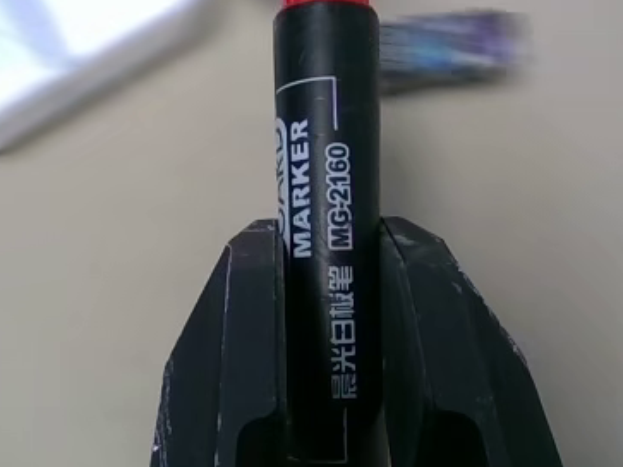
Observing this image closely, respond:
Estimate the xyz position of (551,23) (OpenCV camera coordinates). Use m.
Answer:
(0.067, -0.059, 0.190)

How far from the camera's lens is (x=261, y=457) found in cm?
8.0

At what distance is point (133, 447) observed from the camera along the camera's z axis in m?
0.169

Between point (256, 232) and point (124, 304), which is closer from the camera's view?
point (256, 232)

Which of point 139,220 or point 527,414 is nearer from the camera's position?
point 527,414

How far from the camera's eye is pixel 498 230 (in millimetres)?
183

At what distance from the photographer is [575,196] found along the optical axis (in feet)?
0.609

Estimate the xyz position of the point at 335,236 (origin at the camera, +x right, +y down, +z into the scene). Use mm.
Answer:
(4, 0, 110)

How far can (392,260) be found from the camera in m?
0.108

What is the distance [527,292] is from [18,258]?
5.28 inches

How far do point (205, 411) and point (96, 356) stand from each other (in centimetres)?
9.9

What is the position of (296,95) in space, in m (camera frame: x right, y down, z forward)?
(-0.003, -0.023, 0.113)

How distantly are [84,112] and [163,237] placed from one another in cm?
4.0

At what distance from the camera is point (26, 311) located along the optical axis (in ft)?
0.560

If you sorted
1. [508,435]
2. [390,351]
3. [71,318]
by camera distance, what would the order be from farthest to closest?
[71,318]
[390,351]
[508,435]

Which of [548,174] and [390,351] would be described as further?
[548,174]

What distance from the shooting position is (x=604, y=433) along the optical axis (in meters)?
0.180

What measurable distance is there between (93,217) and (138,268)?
18mm

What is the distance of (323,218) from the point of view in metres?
0.111

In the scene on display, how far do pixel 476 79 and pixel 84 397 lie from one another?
0.134 metres

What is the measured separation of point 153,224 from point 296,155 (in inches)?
2.94

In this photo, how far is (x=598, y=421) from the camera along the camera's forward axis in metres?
0.180

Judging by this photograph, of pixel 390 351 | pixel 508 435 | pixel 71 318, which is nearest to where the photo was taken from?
pixel 508 435
